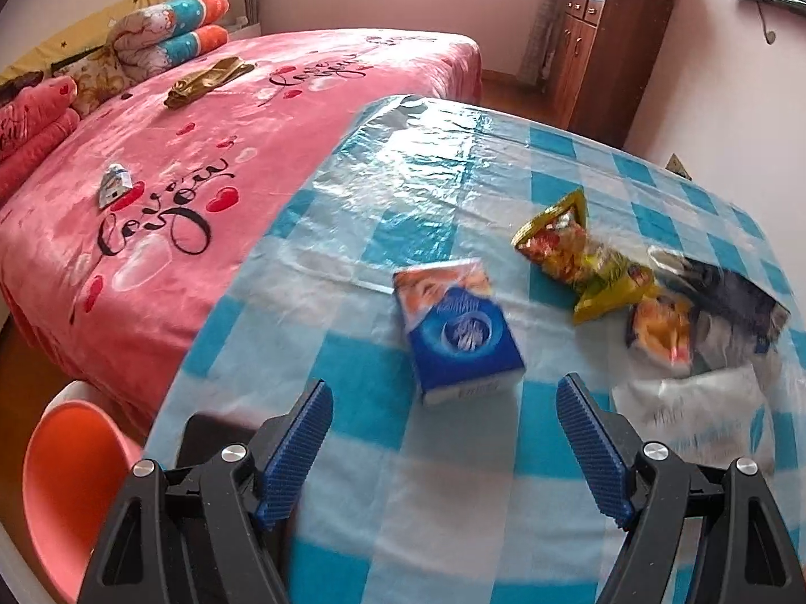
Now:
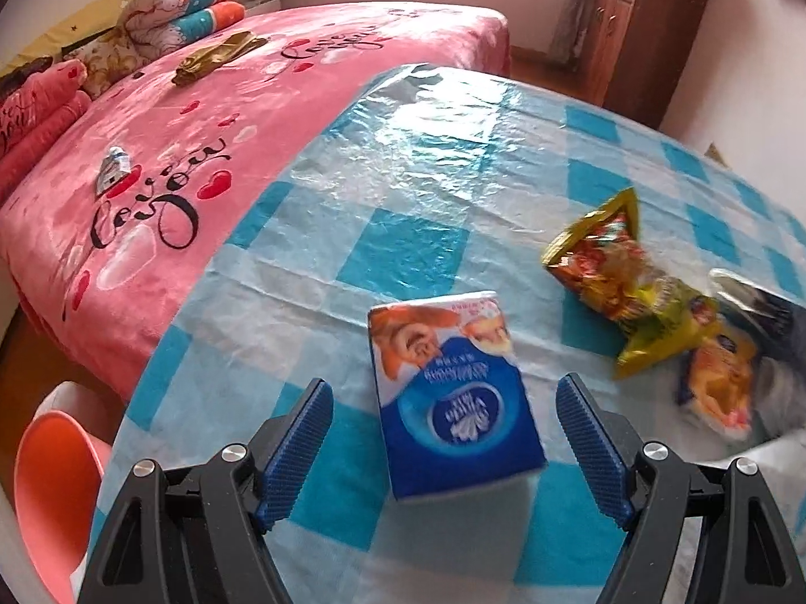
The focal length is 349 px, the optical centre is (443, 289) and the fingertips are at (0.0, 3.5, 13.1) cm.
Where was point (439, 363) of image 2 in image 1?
[446, 301]
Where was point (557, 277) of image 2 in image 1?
[525, 255]
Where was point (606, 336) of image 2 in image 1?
[563, 294]
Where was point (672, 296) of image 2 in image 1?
[610, 260]
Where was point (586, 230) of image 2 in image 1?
[545, 222]
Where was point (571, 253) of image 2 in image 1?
[534, 238]
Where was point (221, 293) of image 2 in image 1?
[268, 271]
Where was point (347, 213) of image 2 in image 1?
[362, 214]
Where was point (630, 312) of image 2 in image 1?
[579, 274]
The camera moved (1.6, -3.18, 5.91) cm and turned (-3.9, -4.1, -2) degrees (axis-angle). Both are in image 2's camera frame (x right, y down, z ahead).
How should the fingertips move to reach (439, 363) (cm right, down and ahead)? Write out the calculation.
Match in image 1: (446, 301)
Lens distortion: small
With the camera's turn undone = (446, 301) rotated by (3.9, 4.1, 2) degrees = (471, 278)
Parallax in y = 278 - 363 = -85 px
Pixels from centre = 278 - 289 = -11 px
Depth = (focal length × move down - pixels from centre × move ahead) / parallax = (349 × (-3.18) - (-11) × 5.91) / (-85) = (-1109.82 - (-65.01)) / (-85) = -1044.81 / (-85) = 12.3 cm
Right of the camera = (x - centre x) × depth / focal length = (439 - 443) × 12.3 / 349 = -0.1 cm
Down from the camera = (y - centre y) × depth / focal length = (363 - 289) × 12.3 / 349 = 2.6 cm
Offset = (right, down, depth) - fingertips = (-0.1, 2.6, 12.3) - (0.0, 3.5, 13.1) = (-0.1, -0.9, -0.8) cm
Between the fingers? maybe
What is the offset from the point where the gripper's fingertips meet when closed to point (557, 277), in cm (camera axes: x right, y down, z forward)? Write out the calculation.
Match in image 1: (525, 255)
Lens distortion: small
With the camera's turn undone = (525, 255) rotated by (3.9, 4.1, 2) degrees = (554, 233)
Parallax in y = 233 - 277 = -44 px
Pixels from centre = 233 - 289 = -56 px
Depth = (focal length × move down - pixels from centre × move ahead) / parallax = (349 × (-3.18) - (-56) × 5.91) / (-44) = (-1109.82 - (-330.96)) / (-44) = -778.86 / (-44) = 17.7 cm
Right of the camera ≈ 6.0 cm
Down from the camera ≈ -0.7 cm
Offset = (right, down, depth) - fingertips = (6.0, -0.7, 17.7) - (0.0, 3.5, 13.1) = (6.0, -4.2, 4.6) cm
Between the fingers? no
